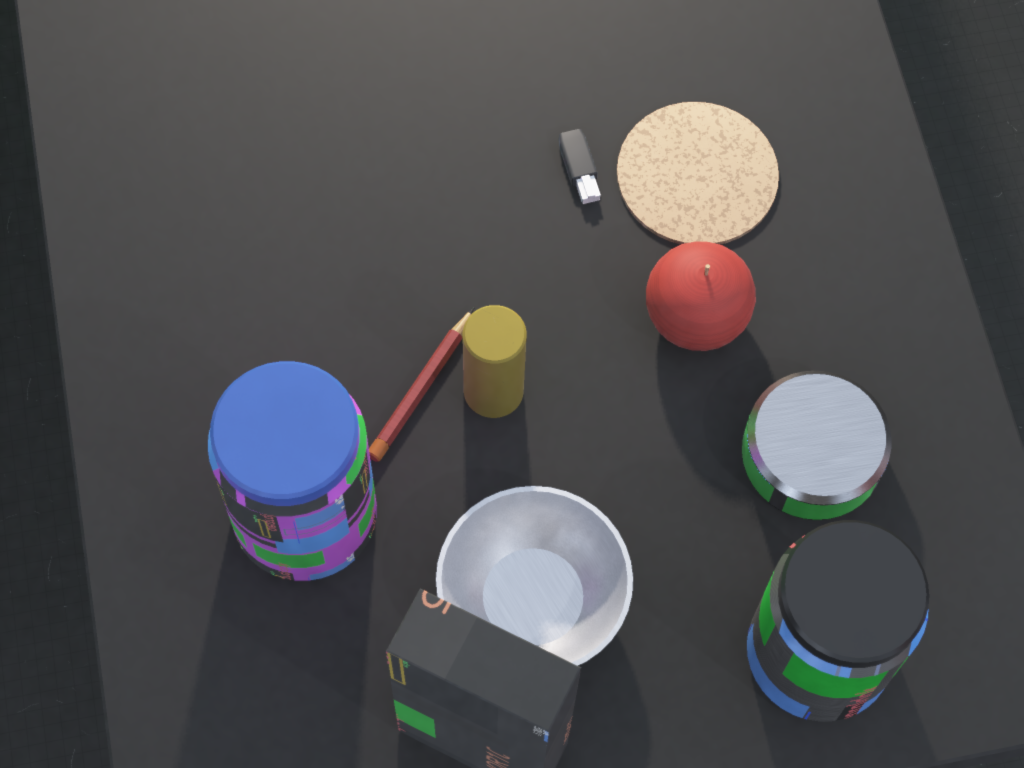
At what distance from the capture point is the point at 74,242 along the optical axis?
1.244m

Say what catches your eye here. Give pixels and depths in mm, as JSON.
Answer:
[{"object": "plug", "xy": [579, 164], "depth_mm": 1258}, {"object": "can", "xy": [816, 445], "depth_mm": 1161}]

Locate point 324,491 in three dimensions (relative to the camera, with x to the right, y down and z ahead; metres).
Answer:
(-0.099, 0.057, 1.043)

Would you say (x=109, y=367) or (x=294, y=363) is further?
(x=109, y=367)

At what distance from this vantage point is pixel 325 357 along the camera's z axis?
3.989 feet

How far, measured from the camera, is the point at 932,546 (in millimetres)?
1174

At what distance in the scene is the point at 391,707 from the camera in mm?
1132

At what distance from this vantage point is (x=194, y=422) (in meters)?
1.198

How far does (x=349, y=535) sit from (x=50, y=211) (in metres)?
0.310

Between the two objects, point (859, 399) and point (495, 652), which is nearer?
point (495, 652)

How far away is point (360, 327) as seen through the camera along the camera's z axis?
122.4cm

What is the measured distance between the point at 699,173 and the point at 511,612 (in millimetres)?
315

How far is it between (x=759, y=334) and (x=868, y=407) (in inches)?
3.61

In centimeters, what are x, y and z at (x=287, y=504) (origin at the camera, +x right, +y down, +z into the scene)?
(-11.8, 6.3, 104.2)

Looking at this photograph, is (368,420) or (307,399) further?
(368,420)

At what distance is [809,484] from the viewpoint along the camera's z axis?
45.32 inches

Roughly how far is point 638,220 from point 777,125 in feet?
0.381

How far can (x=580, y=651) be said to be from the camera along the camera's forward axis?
3.686 ft
